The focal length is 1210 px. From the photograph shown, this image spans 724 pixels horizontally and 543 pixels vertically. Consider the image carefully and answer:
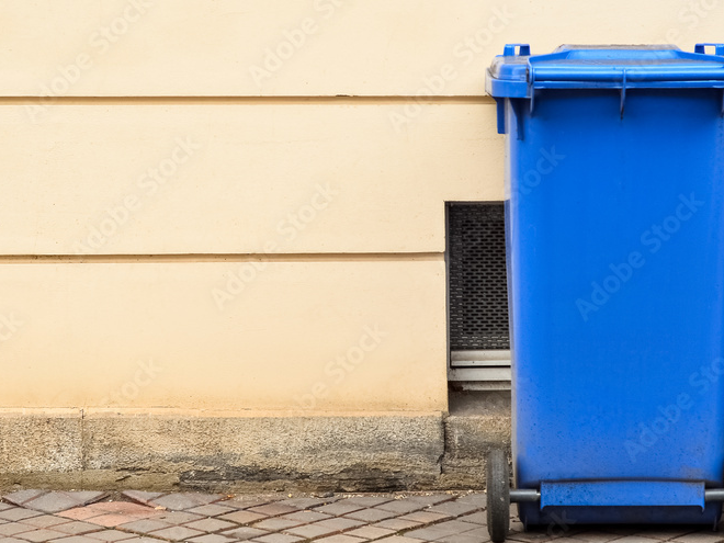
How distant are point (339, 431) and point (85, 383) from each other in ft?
3.31

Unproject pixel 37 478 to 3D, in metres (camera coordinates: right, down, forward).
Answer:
(-1.27, 0.81, 4.75)

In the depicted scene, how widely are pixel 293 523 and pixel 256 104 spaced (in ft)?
5.15

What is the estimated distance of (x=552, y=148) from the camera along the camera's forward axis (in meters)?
3.88

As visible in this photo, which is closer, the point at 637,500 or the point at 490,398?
the point at 637,500

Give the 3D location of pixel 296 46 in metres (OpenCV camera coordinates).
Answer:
(-0.25, -0.85, 4.57)

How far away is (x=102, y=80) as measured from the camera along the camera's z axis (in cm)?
459

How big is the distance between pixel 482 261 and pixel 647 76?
135 cm

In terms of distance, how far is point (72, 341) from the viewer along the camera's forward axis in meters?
4.71

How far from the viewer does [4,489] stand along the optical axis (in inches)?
187

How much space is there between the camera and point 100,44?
4.58m

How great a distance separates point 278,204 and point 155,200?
0.47 meters

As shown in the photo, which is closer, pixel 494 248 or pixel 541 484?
pixel 541 484

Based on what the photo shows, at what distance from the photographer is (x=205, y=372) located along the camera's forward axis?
15.5 feet

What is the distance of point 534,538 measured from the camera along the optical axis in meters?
4.10

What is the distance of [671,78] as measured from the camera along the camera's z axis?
3771mm

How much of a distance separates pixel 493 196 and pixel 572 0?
0.80 m

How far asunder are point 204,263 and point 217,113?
1.91 ft

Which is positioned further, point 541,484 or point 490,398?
point 490,398

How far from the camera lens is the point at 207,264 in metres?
4.68

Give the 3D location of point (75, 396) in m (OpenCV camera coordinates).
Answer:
(-1.12, 0.49, 4.74)
